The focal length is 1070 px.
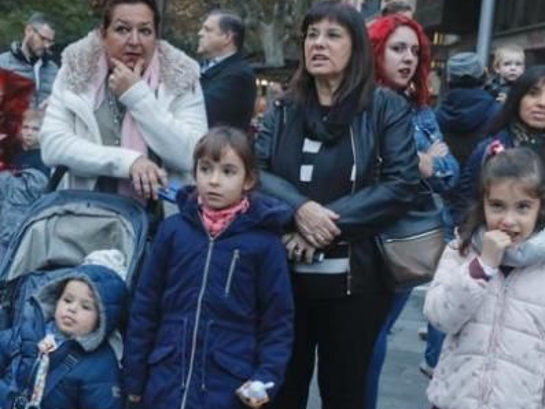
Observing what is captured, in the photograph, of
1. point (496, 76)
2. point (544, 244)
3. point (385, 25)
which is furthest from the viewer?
point (496, 76)

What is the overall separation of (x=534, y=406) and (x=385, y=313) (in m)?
1.01

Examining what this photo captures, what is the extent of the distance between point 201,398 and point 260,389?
21 centimetres

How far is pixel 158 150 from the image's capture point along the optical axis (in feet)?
13.9

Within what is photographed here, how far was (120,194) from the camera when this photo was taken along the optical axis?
436cm

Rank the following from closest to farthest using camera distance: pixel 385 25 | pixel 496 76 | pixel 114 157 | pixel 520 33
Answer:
pixel 114 157
pixel 385 25
pixel 496 76
pixel 520 33

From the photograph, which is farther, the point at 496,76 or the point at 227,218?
the point at 496,76

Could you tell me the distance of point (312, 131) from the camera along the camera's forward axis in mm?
4267

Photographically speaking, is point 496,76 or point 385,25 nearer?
point 385,25

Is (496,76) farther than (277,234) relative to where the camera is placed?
Yes

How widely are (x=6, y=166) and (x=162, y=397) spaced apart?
9.62ft

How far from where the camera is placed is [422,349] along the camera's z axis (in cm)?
829

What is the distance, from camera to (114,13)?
4.26 m

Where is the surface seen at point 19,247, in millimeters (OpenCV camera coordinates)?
(-975, 167, 4096)

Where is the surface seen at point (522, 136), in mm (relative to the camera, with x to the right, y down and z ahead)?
(1194, -323, 5149)

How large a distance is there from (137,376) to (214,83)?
5.41 ft

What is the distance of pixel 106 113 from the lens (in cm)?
431

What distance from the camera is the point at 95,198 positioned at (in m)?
4.23

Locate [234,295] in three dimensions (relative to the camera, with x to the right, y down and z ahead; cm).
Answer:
(-14, 33, 381)

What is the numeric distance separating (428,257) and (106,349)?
1323 mm

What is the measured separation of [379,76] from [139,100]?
1411 millimetres

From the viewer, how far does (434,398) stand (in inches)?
142

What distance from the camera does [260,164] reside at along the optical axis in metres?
4.30
